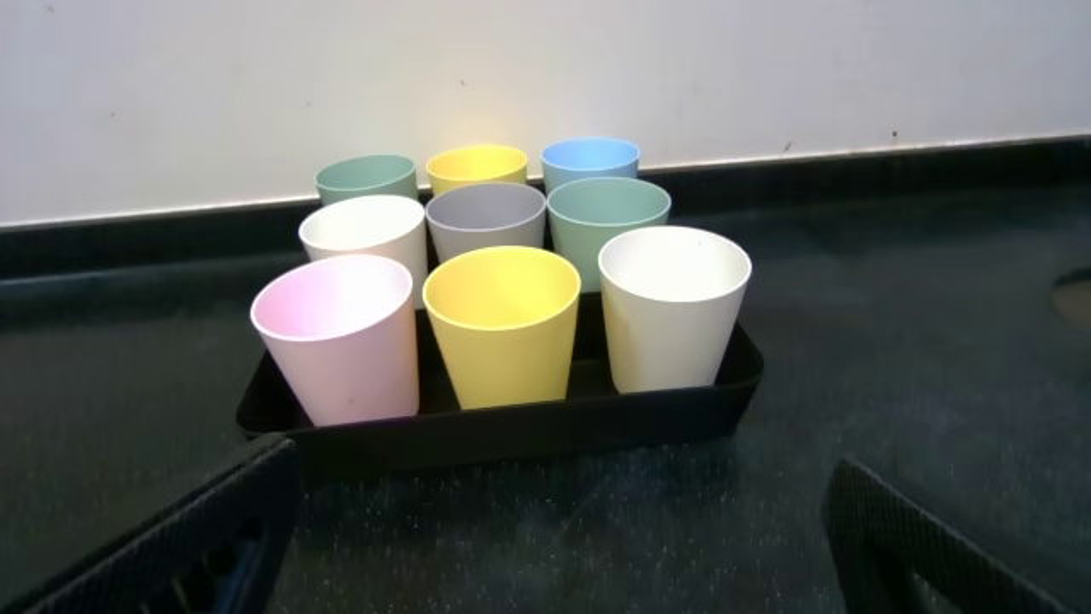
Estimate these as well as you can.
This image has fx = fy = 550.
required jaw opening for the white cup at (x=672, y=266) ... 63 mm
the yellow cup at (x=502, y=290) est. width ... 62 mm
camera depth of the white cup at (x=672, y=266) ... 295 mm
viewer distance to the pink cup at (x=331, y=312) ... 290 mm
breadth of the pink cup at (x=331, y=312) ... 66 mm
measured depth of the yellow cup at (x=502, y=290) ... 296 mm
